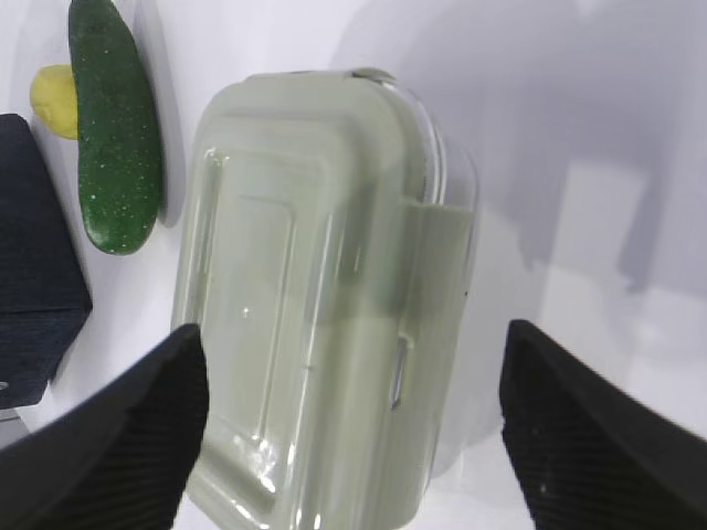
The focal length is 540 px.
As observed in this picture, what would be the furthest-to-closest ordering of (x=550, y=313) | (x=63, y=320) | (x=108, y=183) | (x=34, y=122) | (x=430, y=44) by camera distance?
1. (x=34, y=122)
2. (x=63, y=320)
3. (x=108, y=183)
4. (x=430, y=44)
5. (x=550, y=313)

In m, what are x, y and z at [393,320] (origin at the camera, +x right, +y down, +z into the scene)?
(0.009, 0.018, 0.129)

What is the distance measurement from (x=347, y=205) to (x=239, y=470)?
0.284 feet

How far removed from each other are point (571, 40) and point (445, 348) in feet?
0.32

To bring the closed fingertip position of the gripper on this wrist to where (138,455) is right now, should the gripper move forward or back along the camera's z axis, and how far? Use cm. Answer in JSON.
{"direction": "back", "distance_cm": 3.5}

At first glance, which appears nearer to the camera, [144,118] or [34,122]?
[144,118]

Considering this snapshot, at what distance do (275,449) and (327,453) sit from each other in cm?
1.9

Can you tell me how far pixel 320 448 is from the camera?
5.40 inches

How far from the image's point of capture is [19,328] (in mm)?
357

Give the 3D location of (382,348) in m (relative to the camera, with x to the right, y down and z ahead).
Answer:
(0.006, 0.025, 0.130)

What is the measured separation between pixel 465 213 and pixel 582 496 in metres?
0.07

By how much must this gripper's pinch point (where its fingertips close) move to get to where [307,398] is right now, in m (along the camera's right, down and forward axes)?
(-0.011, 0.014, 0.018)

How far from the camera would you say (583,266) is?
15.4 centimetres

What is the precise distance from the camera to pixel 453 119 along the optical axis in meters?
0.18

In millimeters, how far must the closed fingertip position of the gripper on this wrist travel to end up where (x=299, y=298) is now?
28

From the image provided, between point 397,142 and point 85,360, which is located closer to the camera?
point 397,142

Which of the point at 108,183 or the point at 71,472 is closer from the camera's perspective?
the point at 71,472

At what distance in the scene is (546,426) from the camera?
0.10 m

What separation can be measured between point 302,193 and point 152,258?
0.716 ft

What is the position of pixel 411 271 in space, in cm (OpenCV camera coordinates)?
(1.3, 0.6, 12.9)

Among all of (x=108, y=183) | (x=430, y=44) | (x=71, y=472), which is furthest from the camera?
(x=108, y=183)

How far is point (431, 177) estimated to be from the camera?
0.424 ft

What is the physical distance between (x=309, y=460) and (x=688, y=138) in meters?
0.12

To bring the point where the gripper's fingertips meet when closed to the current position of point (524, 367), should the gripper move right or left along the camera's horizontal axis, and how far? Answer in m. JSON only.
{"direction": "right", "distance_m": 0.033}

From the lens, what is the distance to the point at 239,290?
0.534 feet

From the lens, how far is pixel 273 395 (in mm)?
149

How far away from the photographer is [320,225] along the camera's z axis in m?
0.14
